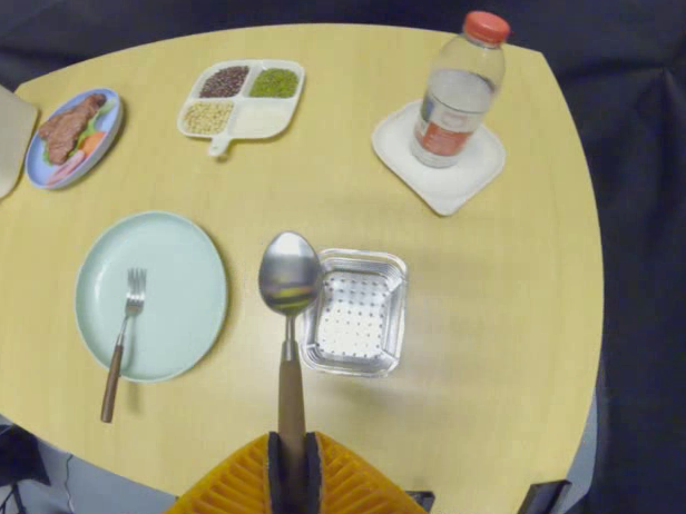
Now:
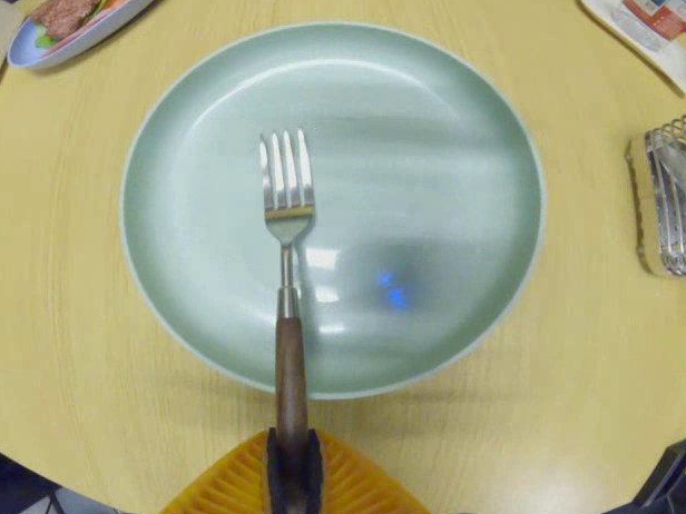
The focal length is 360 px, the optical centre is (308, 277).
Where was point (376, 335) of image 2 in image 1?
[154, 359]
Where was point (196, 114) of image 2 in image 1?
[106, 253]
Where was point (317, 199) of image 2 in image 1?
[143, 301]
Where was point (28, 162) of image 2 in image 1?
[38, 249]
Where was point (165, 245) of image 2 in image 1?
[90, 310]
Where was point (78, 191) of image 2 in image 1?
[61, 275]
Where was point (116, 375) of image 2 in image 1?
[66, 362]
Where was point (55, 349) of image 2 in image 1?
[42, 347]
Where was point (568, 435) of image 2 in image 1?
[250, 435]
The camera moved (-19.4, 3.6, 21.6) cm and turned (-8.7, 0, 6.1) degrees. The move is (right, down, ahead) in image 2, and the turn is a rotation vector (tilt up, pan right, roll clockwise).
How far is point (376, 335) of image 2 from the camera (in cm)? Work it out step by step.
In image 1: (154, 359)
Lens distortion: too large to triangulate
Estimated depth ~ 16.0 cm
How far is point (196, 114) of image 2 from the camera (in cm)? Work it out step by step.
In image 1: (106, 253)
Lens distortion: too large to triangulate
Estimated depth ~ 16.8 cm
